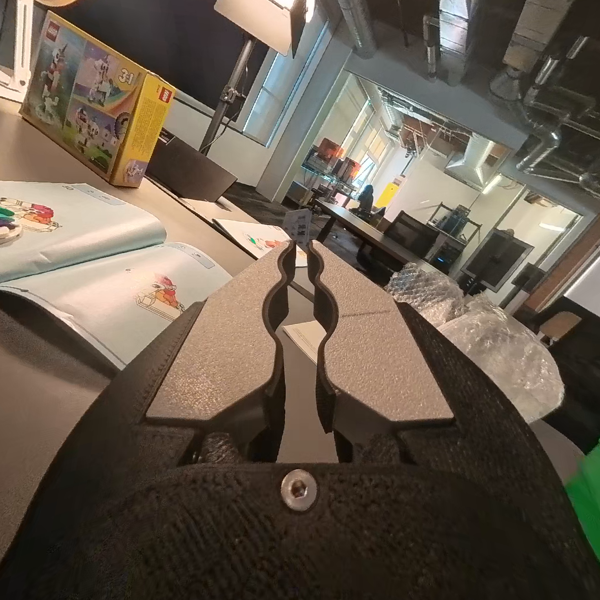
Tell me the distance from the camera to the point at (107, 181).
39.0 centimetres.

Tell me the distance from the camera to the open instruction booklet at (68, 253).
22.9 centimetres.

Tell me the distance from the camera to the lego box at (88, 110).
37.5 centimetres.

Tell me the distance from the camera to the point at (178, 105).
336.3 centimetres.

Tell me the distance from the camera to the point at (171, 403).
7.0 centimetres.

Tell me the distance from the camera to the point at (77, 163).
38.9 centimetres.

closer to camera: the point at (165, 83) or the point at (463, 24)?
The point at (165, 83).

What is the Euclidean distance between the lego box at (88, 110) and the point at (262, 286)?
44.0 centimetres.

